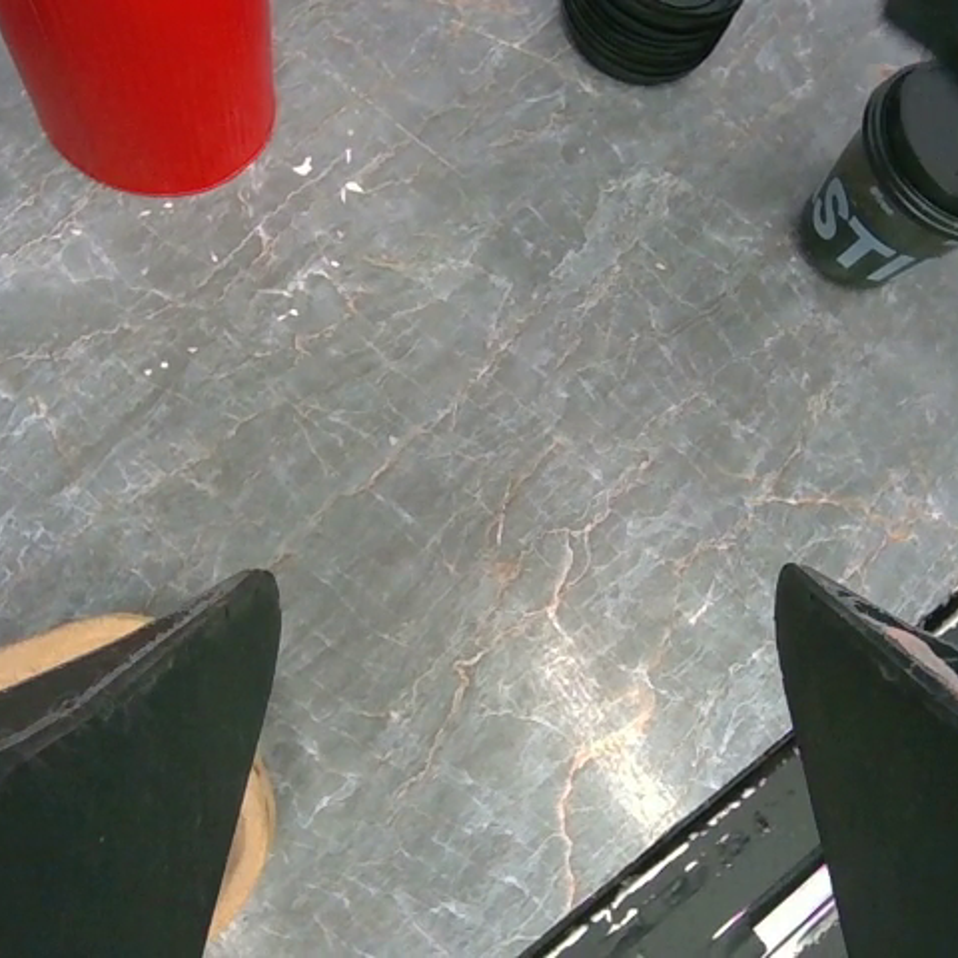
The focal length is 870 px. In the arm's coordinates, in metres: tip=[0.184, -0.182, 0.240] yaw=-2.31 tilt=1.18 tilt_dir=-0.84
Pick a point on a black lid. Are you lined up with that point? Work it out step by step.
Black lid: pixel (953, 158)
Going straight down, the gripper lands at: (400, 675)
Offset right in the image ≈ 0.224 m
Offset up in the image ≈ 0.218 m
Image right, in the arm's axes = (cos(yaw), sin(yaw)) = (cos(-2.31), sin(-2.31)) = (-0.674, -0.739)
Image up, in the arm's axes = (-sin(yaw), cos(yaw)) = (0.739, -0.674)
Move = offset right × image right + offset up × image up = 0.224 × (-0.674, -0.739) + 0.218 × (0.739, -0.674) = (0.010, -0.312) m
Goal = tip + move = (0.184, -0.182) + (0.010, -0.312) = (0.194, -0.494) m
Distance to move = √(0.010² + (-0.312)²) = 0.312 m
Lined up (within 0.02 m)? 0.312 ≥ 0.02, so no
